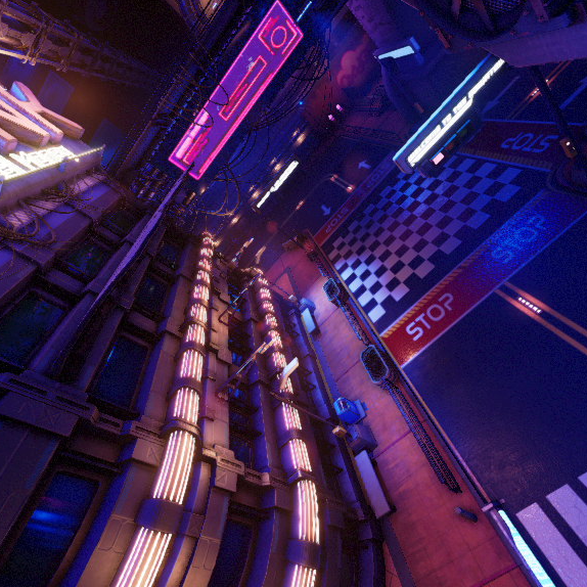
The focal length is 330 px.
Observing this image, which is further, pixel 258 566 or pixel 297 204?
pixel 297 204

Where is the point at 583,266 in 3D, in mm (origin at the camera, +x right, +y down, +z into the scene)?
(10870, -1025, 12738)

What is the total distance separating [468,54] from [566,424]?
25.2 m

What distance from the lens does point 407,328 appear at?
17.4m

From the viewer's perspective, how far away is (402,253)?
826 inches

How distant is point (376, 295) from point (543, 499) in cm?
1238

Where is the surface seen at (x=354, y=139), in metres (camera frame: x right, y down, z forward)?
(7.04, -18.01, 38.49)

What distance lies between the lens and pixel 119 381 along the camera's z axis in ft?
33.7

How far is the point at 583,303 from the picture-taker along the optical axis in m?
12.1

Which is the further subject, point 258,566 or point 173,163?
point 173,163

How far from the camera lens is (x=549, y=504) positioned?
32.5ft

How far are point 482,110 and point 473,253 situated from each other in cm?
1260

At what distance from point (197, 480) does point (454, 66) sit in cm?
2981

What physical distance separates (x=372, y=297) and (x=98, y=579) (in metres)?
17.7

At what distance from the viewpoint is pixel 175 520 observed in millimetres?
7336

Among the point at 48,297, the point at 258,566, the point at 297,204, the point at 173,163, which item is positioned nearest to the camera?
the point at 258,566

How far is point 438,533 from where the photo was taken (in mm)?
11340

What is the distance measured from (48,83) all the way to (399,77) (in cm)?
5151

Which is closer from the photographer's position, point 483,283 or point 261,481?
point 261,481

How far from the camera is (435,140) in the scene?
12.2m

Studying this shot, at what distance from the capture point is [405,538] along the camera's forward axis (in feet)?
39.3

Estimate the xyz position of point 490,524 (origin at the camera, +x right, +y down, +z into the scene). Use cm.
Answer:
(611, 718, 1048)

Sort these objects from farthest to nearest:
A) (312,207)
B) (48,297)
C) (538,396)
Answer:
(312,207)
(538,396)
(48,297)
